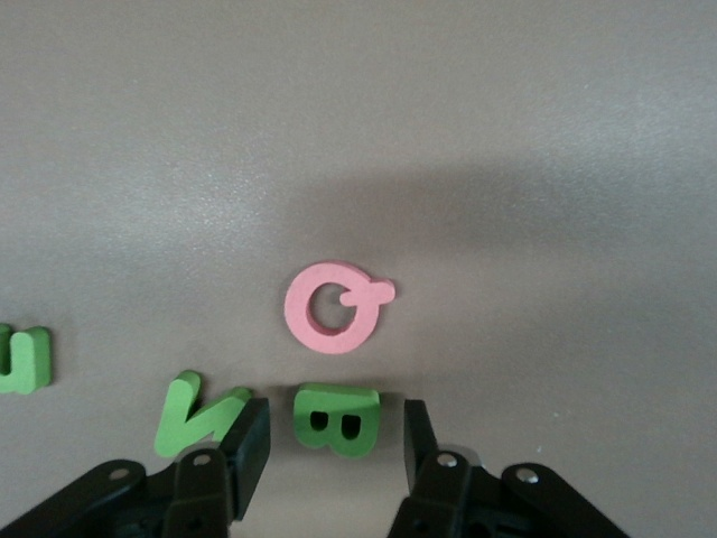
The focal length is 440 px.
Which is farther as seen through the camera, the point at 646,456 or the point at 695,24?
the point at 646,456

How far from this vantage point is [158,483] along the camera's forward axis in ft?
0.368

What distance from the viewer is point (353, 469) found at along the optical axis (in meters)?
0.169

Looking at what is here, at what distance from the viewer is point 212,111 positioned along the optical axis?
0.495 ft

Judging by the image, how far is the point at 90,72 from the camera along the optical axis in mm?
150

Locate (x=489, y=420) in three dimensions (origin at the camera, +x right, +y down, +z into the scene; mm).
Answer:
(48, 56, 164)

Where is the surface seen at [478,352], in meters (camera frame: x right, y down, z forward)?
(0.043, 0.029, 0.161)

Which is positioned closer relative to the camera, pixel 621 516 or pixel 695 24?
pixel 695 24

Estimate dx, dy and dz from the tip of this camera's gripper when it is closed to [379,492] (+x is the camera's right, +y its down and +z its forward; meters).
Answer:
(0.017, 0.024, 0.005)

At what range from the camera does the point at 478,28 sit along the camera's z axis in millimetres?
145

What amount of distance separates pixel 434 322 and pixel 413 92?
8.1 centimetres

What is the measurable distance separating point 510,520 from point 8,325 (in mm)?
184

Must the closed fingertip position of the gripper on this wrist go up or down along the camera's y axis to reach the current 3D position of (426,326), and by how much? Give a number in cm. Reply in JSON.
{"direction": "up", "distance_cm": 4.3}

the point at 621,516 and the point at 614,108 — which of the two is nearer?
the point at 614,108

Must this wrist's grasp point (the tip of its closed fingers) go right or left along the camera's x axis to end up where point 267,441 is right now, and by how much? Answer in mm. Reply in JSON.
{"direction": "left", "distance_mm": 25}

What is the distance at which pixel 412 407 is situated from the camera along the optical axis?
0.152 meters

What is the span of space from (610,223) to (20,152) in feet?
0.695

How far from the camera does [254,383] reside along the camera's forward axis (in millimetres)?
165

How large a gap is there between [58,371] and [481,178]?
0.174 metres

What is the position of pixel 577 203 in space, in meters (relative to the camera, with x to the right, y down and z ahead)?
(0.076, -0.025, 0.152)

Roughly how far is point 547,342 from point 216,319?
12.3cm

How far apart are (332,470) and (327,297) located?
0.226ft

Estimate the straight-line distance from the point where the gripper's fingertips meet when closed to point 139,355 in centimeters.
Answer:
8.1

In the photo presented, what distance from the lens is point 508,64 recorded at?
0.146m

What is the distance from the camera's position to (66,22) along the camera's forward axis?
0.485ft
